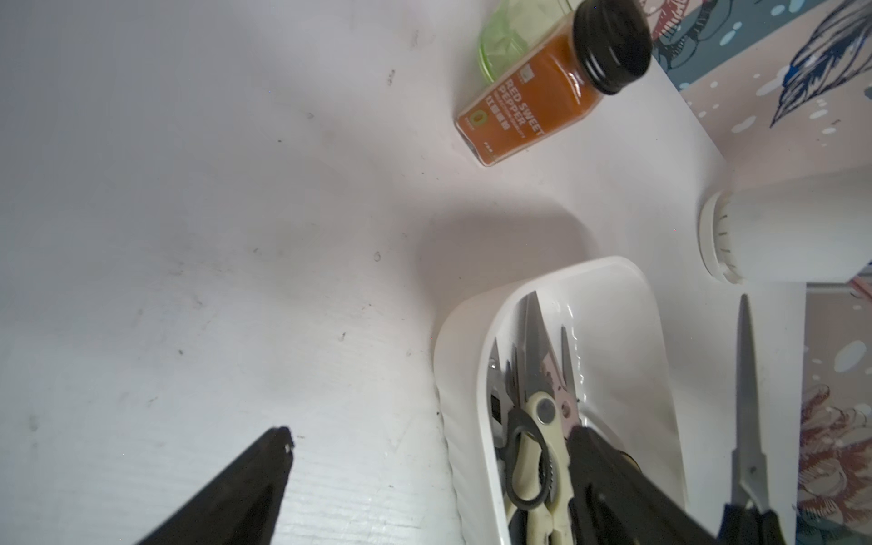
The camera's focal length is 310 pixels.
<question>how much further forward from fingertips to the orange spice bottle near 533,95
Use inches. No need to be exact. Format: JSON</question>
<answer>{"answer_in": 5}</answer>
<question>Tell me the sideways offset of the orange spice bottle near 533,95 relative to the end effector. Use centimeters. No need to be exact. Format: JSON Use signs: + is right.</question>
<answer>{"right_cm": 6}</answer>
